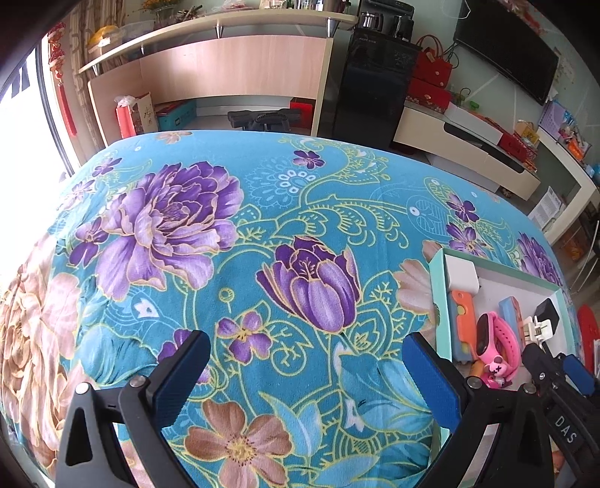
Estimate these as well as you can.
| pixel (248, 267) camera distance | 200 millimeters |
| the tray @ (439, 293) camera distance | 187 millimeters |
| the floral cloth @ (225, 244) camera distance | 210 millimeters |
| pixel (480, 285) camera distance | 214 millimeters |
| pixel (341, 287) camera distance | 201 millimeters |
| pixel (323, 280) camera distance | 203 millimeters |
